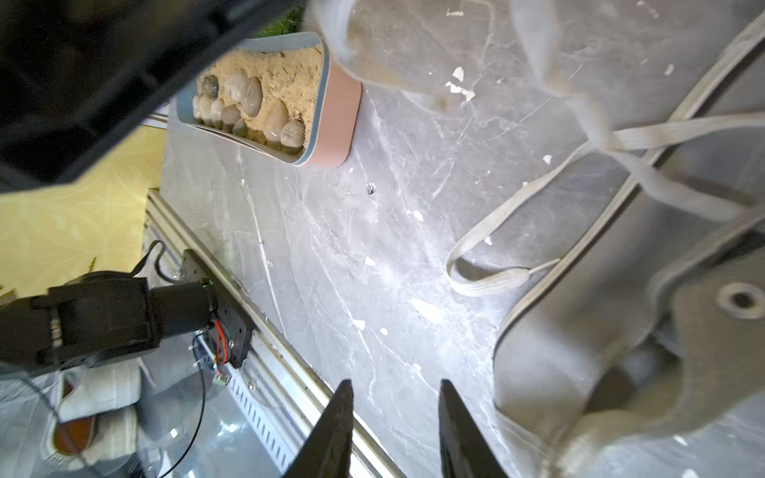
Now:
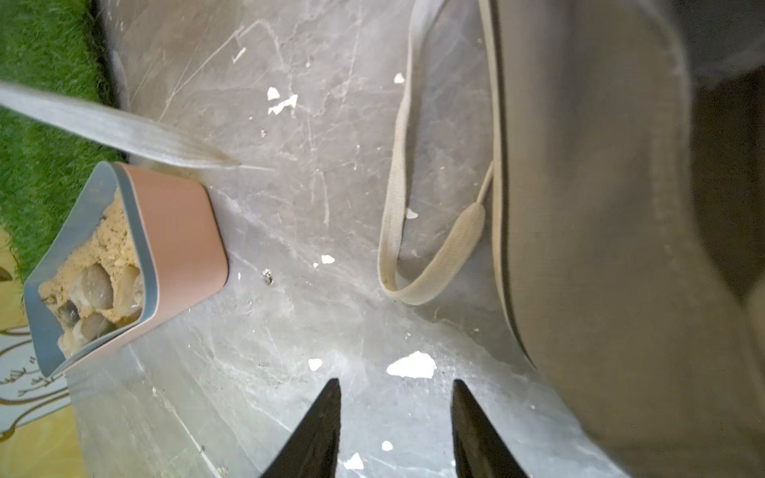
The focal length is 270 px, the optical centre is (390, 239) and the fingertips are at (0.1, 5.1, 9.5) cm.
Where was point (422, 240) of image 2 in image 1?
[483, 259]
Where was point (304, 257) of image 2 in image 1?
[404, 200]
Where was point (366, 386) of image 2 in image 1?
[392, 297]
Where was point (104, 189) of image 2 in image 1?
[299, 42]
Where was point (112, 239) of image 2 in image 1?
[280, 75]
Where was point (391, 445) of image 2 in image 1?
[386, 333]
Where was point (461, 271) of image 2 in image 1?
[491, 296]
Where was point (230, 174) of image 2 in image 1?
[387, 97]
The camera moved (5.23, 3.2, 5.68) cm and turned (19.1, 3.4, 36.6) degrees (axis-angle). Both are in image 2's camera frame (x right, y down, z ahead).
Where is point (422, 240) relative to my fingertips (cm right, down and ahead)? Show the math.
Match in image 1: (483, 259)
Lens distortion: small
With the camera's turn undone = (483, 259) rotated by (-19.1, -3.4, -36.6) degrees = (492, 289)
Shift in x = 492 − 422 = 70 px
Pixels from centre = 492 − 390 = 102 px
Depth = (focal length × move right − pixels from centre × move ahead) / shift = (270 × 5.23 − 102 × 5.68) / 70 = (1412.1 − 579.36) / 70 = 832.74 / 70 = 11.9 cm
Right of the camera = (x − centre x) × depth / focal length = (422 − 390) × 11.9 / 270 = 1.4 cm
Down from the camera = (y − centre y) × depth / focal length = (240 − 239) × 11.9 / 270 = 0.0 cm
From the fingertips = (right, down, depth) − fingertips = (1.4, 0.0, 11.9) − (0.1, 5.1, 9.5) = (1.3, -5.1, 2.4) cm
Would the fingertips close on that exact spot? no
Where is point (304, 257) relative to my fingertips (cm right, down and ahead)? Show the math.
Match in image 1: (404, 200)
Lens distortion: small
With the camera's turn undone = (404, 200) rotated by (-19.1, -3.4, -36.6) degrees = (391, 289)
Shift in x = 391 − 304 = 87 px
Pixels from centre = 391 − 390 = 1 px
Depth = (focal length × move right − pixels from centre × move ahead) / shift = (270 × 5.23 − 1 × 5.68) / 87 = (1412.1 − 5.68) / 87 = 1406.42 / 87 = 16.2 cm
Right of the camera = (x − centre x) × depth / focal length = (304 − 390) × 16.2 / 270 = -5.2 cm
Down from the camera = (y − centre y) × depth / focal length = (257 − 239) × 16.2 / 270 = 1.1 cm
From the fingertips = (right, down, depth) − fingertips = (-5.2, 1.1, 16.2) − (0.1, 5.1, 9.5) = (-5.3, -4.0, 6.7) cm
Would the fingertips close on that exact spot? no
